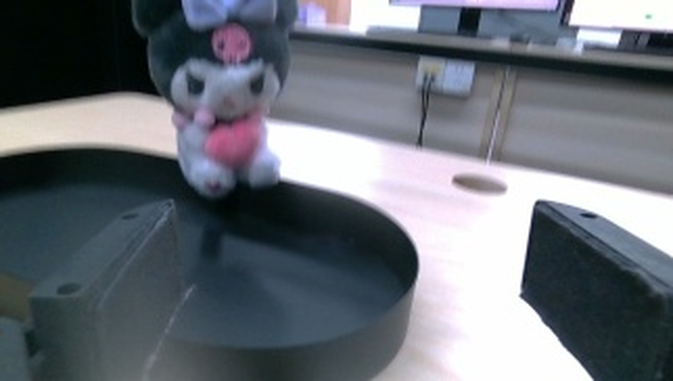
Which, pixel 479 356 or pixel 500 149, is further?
pixel 500 149

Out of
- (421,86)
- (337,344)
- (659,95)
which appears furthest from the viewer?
(421,86)

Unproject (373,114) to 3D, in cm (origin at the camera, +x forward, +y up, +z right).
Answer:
(151.3, 25.1, 11.9)

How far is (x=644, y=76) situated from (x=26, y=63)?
1.369 m

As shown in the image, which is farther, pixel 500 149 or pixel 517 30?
pixel 517 30

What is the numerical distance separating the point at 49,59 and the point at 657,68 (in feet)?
4.447

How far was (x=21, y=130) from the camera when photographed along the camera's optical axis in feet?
1.536

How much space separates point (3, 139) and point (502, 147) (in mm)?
1269

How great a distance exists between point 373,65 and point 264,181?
4.236 feet

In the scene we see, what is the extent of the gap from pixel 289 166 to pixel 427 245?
179mm

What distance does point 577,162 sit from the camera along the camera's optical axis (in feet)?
4.218

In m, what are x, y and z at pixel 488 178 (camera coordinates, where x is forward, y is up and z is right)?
(0.442, 0.011, 0.144)

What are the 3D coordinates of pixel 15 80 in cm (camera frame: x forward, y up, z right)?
(85.6, 21.6, -62.9)

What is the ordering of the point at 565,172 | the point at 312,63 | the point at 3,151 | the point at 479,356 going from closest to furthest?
the point at 479,356 < the point at 3,151 < the point at 565,172 < the point at 312,63

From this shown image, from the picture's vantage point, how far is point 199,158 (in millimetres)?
236

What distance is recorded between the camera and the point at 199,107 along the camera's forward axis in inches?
8.94

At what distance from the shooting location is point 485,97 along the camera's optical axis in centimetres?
137.3

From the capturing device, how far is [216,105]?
0.731 feet

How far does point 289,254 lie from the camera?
265mm

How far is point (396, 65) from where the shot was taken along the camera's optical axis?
143.8 cm

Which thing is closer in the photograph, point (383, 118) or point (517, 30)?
point (383, 118)

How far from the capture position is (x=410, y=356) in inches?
7.82

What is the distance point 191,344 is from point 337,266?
118 mm
